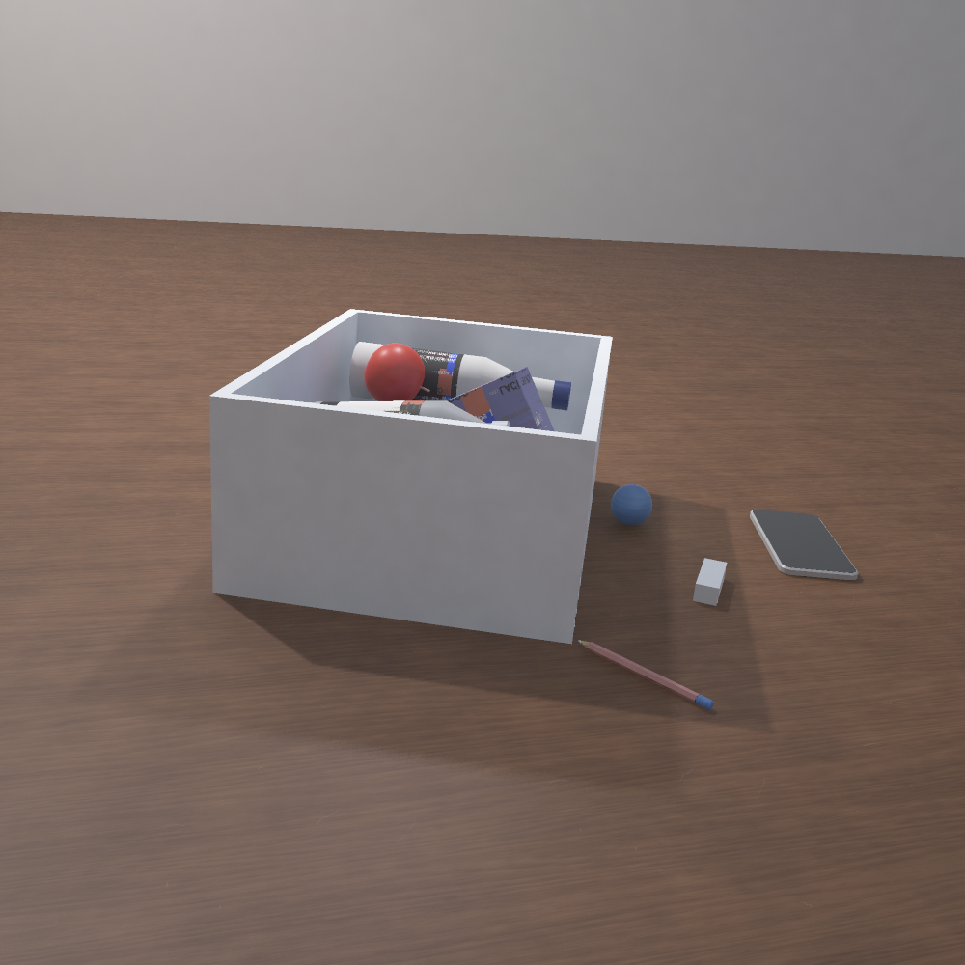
Checking: how far is the pencil @ (x=648, y=675) from the block @ (x=709, y=582) (millimetres)? No need to be exact. Tell me briefly. Answer: About 166 millimetres apart.
Is the ball @ (x=631, y=505) nearer than 500 millimetres to the camera or not? (yes/no) Answer: No.
If I'm looking through this camera, how far away is pixel (x=419, y=87) (millimetres)? No need to be exact. Tell me briefly. Answer: It's 3272 millimetres away.
Now find how far the phone @ (x=802, y=545) is from pixel (x=759, y=630). Measure in millimetres. No need to be exact. Tell me briefly. Answer: Estimated: 195 millimetres.
Report the depth value at the block @ (x=709, y=582). Measure in millimetres. No need to be exact. Tell me briefly. Answer: Maybe 890 millimetres.
As seen in the photo, which lies farther from the camera: the phone @ (x=802, y=545) or pixel (x=542, y=525)? Tell me briefly. Answer: That's the phone @ (x=802, y=545).
